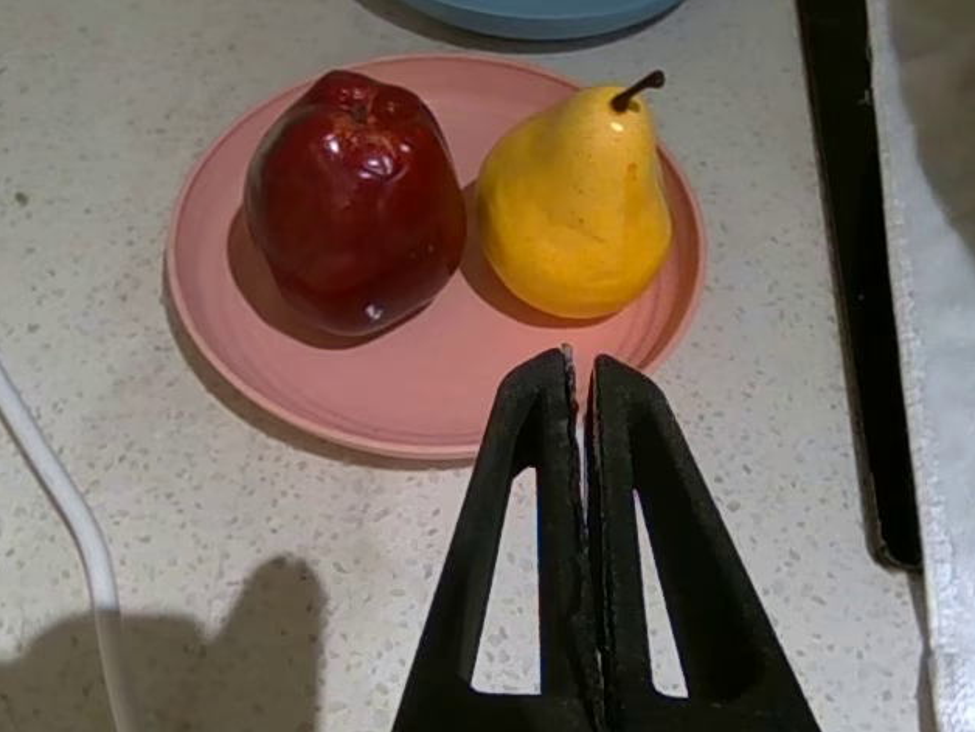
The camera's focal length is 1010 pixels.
Hey, could you tell me where the apple sits relative to the gripper camera? Give me x, y, z in cm, with the axes defined as x right, y up, z backward.
=> (-3.6, 7.6, -31.0)
Report the vector from the camera to the pear as three numbers in cm, with axes x right, y up, z backward.
=> (3.3, 7.5, -32.6)
